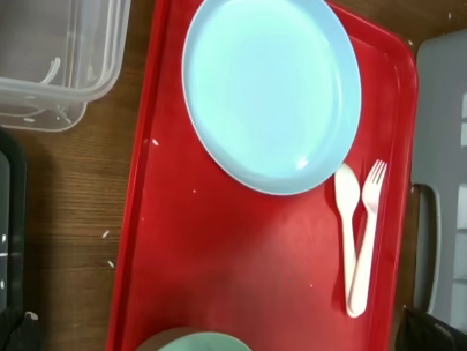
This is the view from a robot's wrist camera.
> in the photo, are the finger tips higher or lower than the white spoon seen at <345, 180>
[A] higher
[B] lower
B
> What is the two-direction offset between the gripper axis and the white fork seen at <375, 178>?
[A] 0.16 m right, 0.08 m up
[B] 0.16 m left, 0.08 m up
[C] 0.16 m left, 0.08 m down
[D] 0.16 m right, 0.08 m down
D
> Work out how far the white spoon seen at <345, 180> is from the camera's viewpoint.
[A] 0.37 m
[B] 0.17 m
A
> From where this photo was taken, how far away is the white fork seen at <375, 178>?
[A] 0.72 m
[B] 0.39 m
B
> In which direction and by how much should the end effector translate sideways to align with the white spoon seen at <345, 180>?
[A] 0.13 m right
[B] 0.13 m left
A
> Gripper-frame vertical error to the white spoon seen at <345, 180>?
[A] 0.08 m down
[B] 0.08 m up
A
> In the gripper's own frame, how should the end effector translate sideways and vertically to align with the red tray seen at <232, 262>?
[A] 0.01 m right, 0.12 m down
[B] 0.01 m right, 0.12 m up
A
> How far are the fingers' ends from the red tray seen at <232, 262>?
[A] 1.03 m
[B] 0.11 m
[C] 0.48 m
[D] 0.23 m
D
